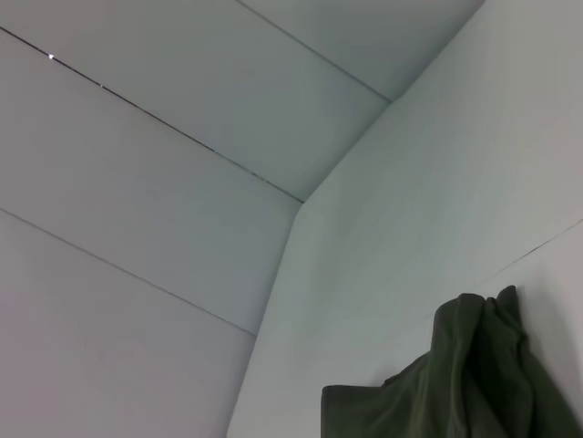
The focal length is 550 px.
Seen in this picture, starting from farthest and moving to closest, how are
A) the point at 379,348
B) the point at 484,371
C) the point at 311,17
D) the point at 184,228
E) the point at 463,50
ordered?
the point at 184,228 > the point at 311,17 > the point at 463,50 > the point at 379,348 > the point at 484,371

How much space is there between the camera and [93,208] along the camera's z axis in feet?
3.640

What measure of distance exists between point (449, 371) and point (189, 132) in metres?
0.988

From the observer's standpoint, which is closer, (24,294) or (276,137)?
(24,294)

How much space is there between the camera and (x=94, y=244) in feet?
3.532

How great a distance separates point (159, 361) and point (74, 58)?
2.164 feet

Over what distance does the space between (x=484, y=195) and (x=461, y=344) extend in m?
0.236

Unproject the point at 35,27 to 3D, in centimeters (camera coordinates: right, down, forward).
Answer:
(-53.6, -39.8, 114.5)

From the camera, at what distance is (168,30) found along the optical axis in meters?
1.092

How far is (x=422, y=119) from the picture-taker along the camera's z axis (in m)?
0.892

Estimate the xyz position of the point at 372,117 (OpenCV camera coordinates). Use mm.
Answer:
(155, -216, 1142)

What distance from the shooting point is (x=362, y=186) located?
99.8 cm

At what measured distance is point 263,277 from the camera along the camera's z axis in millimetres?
1220

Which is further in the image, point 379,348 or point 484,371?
point 379,348

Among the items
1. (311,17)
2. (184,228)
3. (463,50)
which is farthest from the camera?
(184,228)

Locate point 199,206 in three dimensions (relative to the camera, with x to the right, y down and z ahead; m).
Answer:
(-0.218, -0.033, 1.226)

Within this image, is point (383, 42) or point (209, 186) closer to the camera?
point (383, 42)

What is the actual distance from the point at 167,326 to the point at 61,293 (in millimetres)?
198

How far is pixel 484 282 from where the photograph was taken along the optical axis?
19.89 inches

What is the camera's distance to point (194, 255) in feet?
3.826

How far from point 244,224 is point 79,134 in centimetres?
39.7

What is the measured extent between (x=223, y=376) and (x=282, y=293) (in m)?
0.194

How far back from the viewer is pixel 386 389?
508 millimetres
